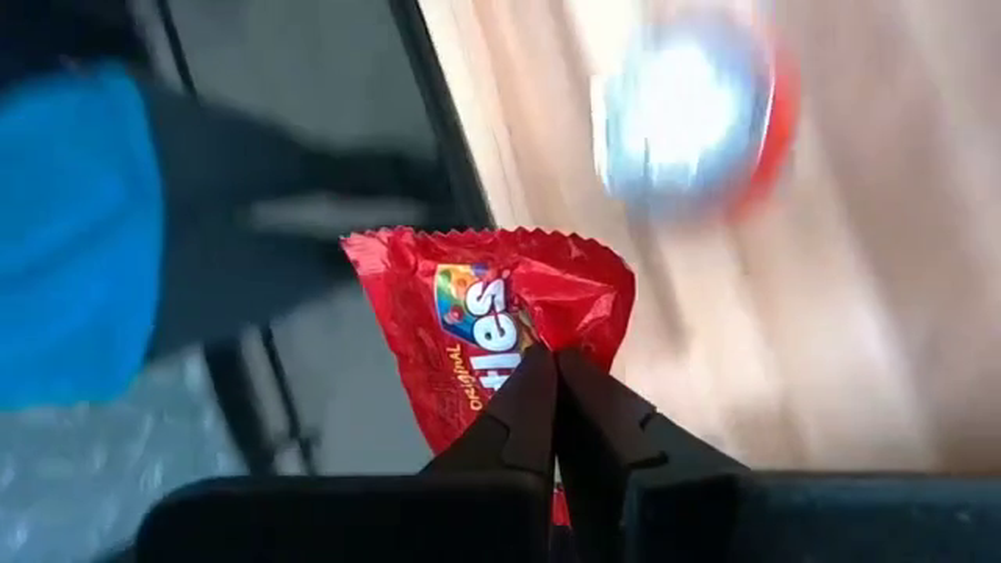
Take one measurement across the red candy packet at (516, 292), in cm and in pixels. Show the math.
True size ≈ 5.8 cm
Opposite edges: (390, 346), (612, 252)
Size in the image = √((612 − 390)² + (346 − 252)²) = 241 px
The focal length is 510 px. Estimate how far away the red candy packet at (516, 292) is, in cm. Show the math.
Distance from the camera = focal length × true size / size in the image = 510 × 5.8 / 241 = 12.3 cm
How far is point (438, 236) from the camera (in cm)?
11.4
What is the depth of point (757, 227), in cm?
25.2
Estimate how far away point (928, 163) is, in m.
0.22
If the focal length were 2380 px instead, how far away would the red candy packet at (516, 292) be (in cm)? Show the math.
Distance from the camera = focal length × true size / size in the image = 2380 × 5.8 / 241 = 57.3 cm
